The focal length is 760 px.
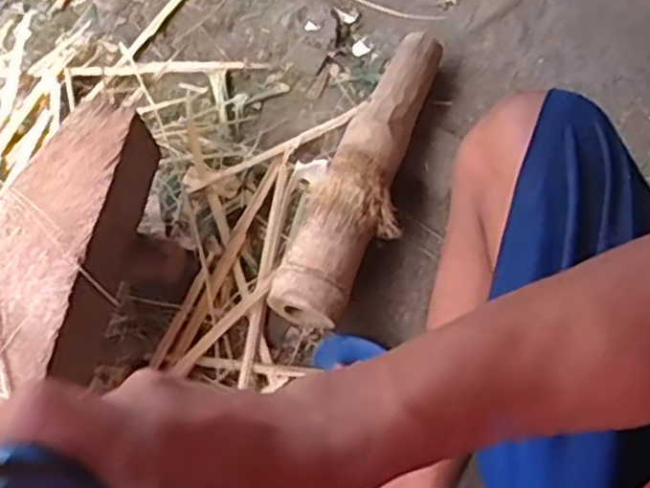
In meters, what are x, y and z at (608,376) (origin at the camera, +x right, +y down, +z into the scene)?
(0.130, 0.061, 0.348)

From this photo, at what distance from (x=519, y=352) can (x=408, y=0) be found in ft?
2.956

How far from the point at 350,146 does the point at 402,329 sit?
8.89 inches

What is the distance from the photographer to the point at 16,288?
69.1 cm

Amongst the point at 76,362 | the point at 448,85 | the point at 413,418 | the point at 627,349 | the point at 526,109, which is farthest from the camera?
the point at 448,85

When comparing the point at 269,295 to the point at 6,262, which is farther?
the point at 269,295

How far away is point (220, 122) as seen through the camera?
0.981m

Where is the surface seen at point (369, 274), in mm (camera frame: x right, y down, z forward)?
(53, 36, 911)

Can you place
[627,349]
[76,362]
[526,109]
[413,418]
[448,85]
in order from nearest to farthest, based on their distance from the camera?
[413,418], [627,349], [526,109], [76,362], [448,85]

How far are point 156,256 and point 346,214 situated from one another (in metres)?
0.213

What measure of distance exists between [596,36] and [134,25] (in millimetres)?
658

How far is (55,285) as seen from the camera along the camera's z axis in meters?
0.695

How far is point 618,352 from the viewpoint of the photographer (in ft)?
1.138

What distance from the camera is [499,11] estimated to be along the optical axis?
3.595 ft

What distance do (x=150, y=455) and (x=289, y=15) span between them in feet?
3.082

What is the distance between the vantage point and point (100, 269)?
2.357 feet

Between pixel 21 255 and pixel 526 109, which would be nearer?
pixel 526 109

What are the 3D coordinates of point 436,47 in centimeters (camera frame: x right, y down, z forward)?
(15.3, -27.1, 103.7)

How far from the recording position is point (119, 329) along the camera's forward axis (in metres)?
0.839

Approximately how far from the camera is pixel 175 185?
3.010 feet

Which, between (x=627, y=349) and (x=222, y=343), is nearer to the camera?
(x=627, y=349)

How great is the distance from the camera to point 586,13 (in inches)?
42.83

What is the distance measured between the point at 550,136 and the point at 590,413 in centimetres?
22.5
